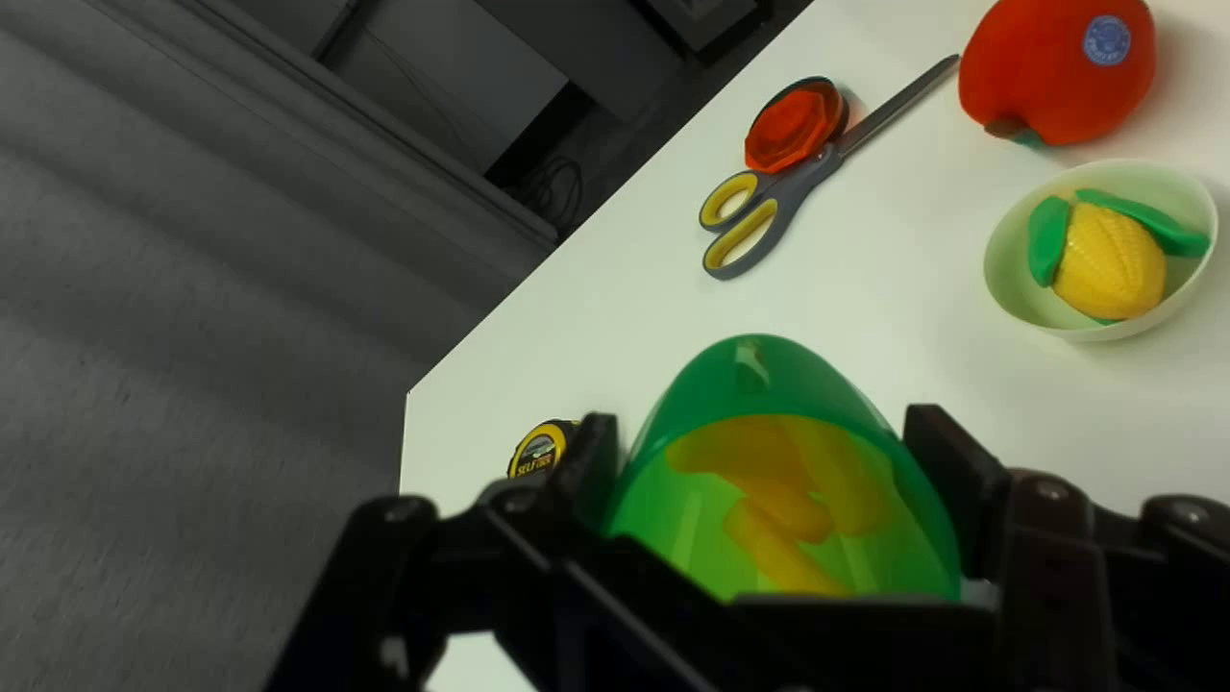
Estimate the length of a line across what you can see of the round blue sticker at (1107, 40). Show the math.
True span ≈ 2.1 cm
Edges: (1082, 40), (1131, 40)
Span in the image = 1131 - 1082 = 49 px
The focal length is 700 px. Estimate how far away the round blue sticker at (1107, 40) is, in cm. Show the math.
Depth = focal length × true span / span in the image = 700 × 2.1 / 49 = 30.0 cm
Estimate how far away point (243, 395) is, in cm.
119.6
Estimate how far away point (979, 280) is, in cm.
35.6
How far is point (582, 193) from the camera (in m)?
2.502
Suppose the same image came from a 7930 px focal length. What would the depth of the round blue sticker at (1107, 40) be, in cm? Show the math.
Depth = focal length × true span / span in the image = 7930 × 2.1 / 49 = 339.9 cm
